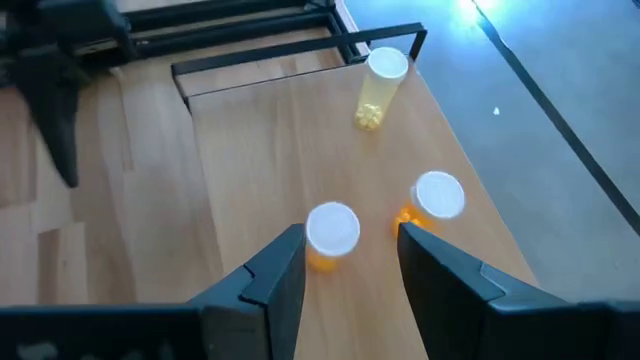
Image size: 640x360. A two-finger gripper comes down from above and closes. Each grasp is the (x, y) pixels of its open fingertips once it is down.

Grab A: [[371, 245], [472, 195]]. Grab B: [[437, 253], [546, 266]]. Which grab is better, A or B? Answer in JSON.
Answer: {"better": "A", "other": "finger_hits_object"}

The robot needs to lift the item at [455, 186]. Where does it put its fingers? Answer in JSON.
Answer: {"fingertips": [[391, 184], [451, 244]]}

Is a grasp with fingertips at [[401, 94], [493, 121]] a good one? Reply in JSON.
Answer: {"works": false, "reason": "finger_hits_object"}

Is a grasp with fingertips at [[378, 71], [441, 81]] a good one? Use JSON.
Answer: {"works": false, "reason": "finger_hits_object"}

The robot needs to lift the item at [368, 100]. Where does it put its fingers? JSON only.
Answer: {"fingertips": [[345, 82], [409, 104]]}

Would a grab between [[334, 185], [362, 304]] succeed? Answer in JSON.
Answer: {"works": true}

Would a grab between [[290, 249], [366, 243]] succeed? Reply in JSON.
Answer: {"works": true}

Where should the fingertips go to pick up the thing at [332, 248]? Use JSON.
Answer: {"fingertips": [[289, 244], [367, 244]]}

